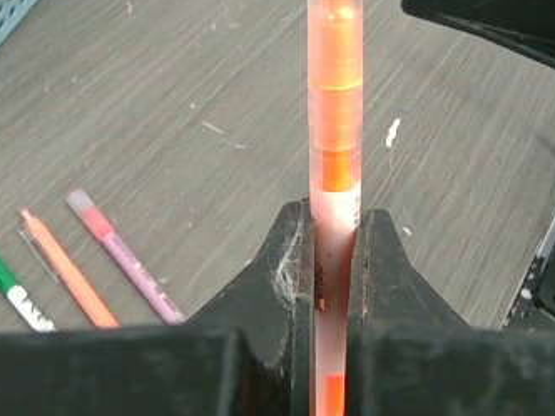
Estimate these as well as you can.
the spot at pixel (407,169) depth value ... 530 millimetres
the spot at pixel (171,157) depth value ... 493 millimetres
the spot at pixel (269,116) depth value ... 529 millimetres
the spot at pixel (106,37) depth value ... 532 millimetres
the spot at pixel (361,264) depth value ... 107 millimetres
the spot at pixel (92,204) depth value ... 457 millimetres
